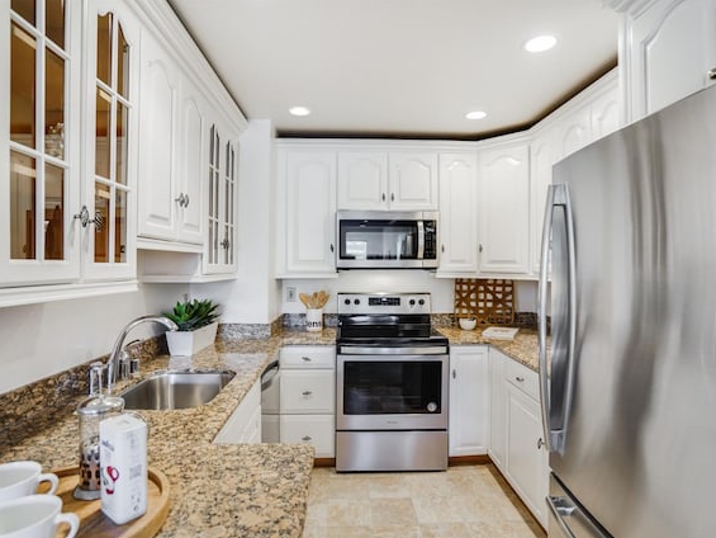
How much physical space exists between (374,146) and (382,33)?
1.31 metres

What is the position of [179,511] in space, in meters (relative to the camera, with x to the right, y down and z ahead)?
(-0.37, 0.50, 0.88)

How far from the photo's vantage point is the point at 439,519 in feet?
7.45

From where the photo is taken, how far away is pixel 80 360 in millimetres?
1620

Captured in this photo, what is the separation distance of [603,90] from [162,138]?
1996mm

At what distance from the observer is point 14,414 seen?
1.28 metres

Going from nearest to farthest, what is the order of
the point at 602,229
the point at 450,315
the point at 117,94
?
1. the point at 602,229
2. the point at 117,94
3. the point at 450,315

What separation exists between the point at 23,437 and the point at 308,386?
1707 mm

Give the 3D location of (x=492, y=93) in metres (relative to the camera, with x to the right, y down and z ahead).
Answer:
(0.76, -1.00, 2.40)

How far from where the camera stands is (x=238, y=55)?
2.00 meters

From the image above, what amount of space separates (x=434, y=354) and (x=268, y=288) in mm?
1179

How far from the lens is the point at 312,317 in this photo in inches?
125

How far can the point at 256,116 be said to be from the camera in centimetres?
278

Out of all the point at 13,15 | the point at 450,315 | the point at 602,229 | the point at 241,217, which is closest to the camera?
the point at 13,15

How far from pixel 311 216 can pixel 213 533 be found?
2.45m

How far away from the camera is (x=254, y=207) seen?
112 inches

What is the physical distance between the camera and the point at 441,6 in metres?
1.60

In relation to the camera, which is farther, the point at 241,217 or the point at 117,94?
the point at 241,217

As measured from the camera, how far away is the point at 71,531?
0.69 meters

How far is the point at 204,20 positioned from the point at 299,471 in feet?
5.64

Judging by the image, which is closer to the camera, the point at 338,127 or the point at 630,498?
the point at 630,498

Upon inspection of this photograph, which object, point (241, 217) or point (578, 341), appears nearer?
point (578, 341)

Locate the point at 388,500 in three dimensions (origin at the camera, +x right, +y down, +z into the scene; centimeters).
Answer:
(18, 133, 244)
